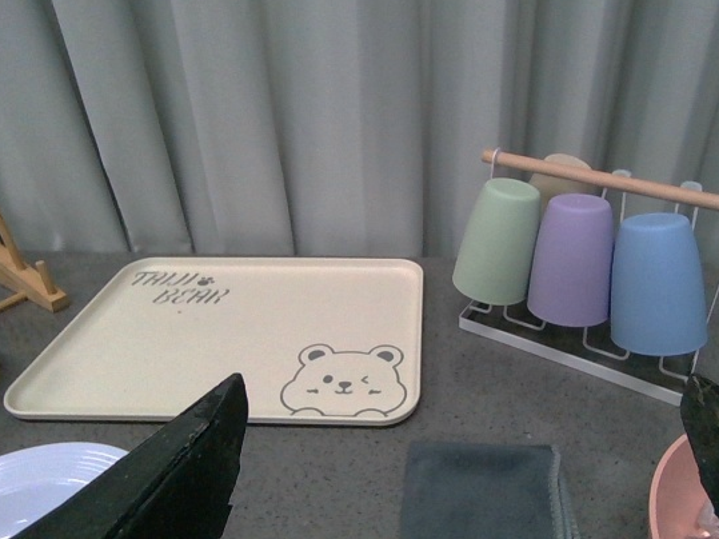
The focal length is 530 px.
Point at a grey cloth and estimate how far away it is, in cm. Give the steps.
Location: (484, 510)
Edges: (400, 512), (571, 512)
Apparent span = 571 − 400 = 171 px
Real span ≈ 12.0 cm
Depth = focal length × real span ÷ apparent span = 530 × 12.0 ÷ 171 = 37.2 cm
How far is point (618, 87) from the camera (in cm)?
63.8
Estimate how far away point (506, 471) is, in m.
0.401
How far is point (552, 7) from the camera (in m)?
0.592
